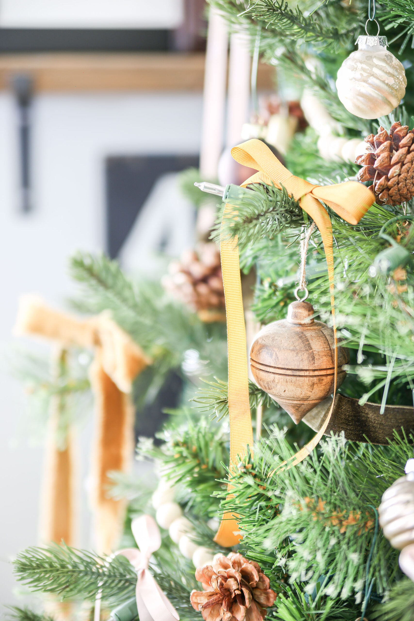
direct distance the yellow grosgrain ribbon near (310, 198)–the surface at (355, 495): 0.209 metres
the white glass ornament near (371, 79) depth (from camera): 0.494 metres
the yellow grosgrain ribbon near (310, 198) camera range: 0.475 metres
distance camera to the teardrop wooden ornament near (297, 361): 0.471 metres
further back: the surface at (271, 12) or the surface at (407, 511): the surface at (271, 12)
the surface at (404, 349) distance to camera: 0.449 metres
the surface at (355, 495) depth from viewpoint: 0.477 metres
